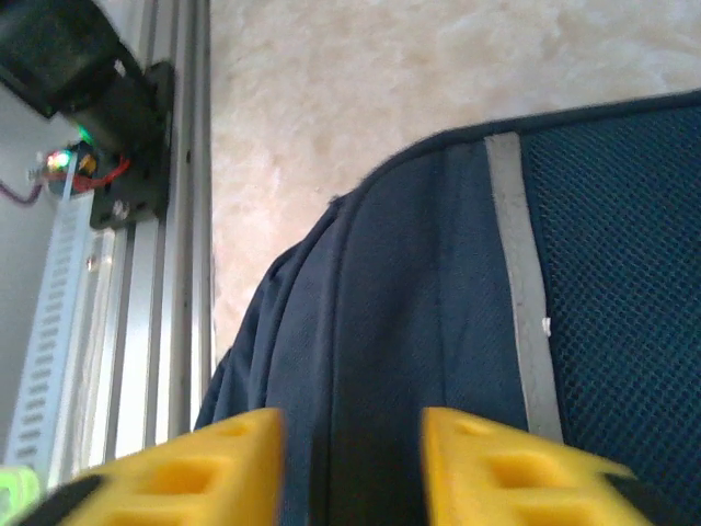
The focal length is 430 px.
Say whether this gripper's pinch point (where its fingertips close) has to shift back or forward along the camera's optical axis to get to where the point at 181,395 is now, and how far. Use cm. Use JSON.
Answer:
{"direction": "forward", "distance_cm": 19.1}

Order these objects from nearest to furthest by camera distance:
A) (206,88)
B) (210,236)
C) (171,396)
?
(171,396) < (210,236) < (206,88)

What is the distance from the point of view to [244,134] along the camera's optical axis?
0.376 m

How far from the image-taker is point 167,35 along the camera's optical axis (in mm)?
483

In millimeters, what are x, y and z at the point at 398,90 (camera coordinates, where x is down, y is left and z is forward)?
(-144, -38, 349)

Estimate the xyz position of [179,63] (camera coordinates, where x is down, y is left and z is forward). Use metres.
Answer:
(-0.216, 0.181, 0.450)

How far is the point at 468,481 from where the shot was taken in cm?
6.6

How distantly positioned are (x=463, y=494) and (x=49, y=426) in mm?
335

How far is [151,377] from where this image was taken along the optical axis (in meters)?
0.294

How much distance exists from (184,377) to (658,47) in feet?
1.313

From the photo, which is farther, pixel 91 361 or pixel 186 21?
pixel 186 21

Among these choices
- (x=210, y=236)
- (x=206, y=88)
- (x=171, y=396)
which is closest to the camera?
(x=171, y=396)

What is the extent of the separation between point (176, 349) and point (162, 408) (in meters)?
0.040

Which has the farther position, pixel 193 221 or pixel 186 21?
pixel 186 21

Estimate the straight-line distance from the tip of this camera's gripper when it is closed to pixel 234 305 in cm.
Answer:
22.2

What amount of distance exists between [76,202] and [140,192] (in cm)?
8.6

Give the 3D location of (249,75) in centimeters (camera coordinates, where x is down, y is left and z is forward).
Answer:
(-18.5, 9.8, 41.2)

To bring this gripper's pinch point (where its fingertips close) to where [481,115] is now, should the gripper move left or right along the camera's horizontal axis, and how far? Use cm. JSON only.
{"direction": "right", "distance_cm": 9.5}

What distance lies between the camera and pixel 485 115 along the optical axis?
1.030 ft

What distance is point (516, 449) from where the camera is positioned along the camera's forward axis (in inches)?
2.82

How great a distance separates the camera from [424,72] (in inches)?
13.76

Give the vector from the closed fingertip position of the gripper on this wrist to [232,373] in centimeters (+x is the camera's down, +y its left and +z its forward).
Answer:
(0.8, 4.9, 8.2)

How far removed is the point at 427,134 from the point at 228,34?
27.1cm

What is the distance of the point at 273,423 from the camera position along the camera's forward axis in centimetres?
8.6

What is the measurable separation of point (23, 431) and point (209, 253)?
0.180m

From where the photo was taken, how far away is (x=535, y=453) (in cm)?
7.1

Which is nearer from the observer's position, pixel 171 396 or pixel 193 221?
pixel 171 396
